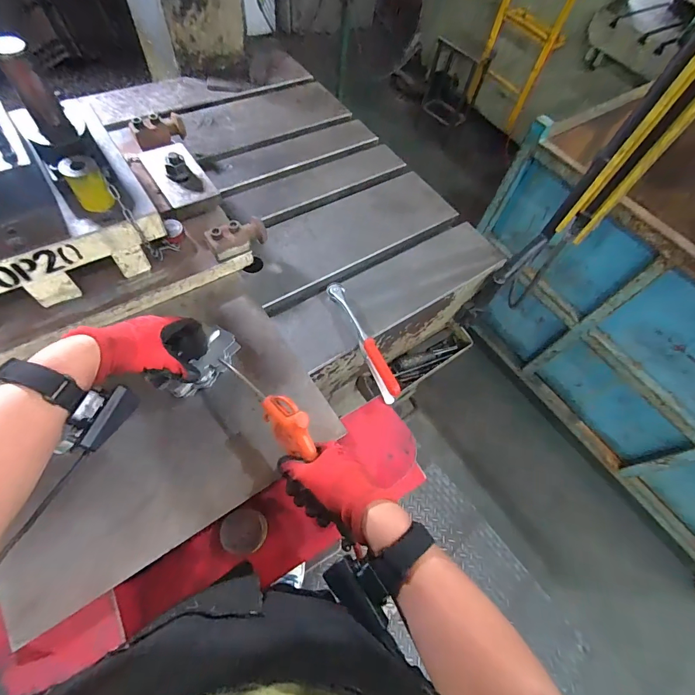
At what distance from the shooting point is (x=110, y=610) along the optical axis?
422 millimetres

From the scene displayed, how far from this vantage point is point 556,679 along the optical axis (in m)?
1.426

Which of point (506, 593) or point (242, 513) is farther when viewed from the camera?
point (506, 593)

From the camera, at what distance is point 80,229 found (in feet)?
1.610

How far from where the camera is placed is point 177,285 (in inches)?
23.72

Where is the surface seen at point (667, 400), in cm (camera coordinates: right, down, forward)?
(158.1, 26.4, 181.8)

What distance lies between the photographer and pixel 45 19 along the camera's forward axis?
1.623m

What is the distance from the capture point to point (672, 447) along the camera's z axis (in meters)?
1.869

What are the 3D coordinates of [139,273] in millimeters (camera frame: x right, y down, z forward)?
(-331, -118, 586)

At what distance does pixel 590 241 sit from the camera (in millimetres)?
1813

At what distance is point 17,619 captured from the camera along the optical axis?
404 millimetres

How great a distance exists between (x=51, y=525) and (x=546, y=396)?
2.280 m

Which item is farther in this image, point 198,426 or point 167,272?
point 167,272

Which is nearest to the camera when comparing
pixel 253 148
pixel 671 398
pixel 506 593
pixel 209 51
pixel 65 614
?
pixel 65 614

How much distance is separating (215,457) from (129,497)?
0.110 meters

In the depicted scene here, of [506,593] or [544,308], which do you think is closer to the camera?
[506,593]

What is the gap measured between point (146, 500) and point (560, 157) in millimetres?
2018

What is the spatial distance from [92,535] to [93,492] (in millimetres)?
51

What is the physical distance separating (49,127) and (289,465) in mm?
548

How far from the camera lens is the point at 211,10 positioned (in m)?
0.985

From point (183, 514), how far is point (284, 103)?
1.008 meters

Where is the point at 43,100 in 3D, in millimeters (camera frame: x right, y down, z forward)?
(-399, -324, 483)

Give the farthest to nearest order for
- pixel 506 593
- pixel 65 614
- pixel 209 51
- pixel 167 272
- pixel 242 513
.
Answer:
pixel 506 593 → pixel 209 51 → pixel 167 272 → pixel 242 513 → pixel 65 614
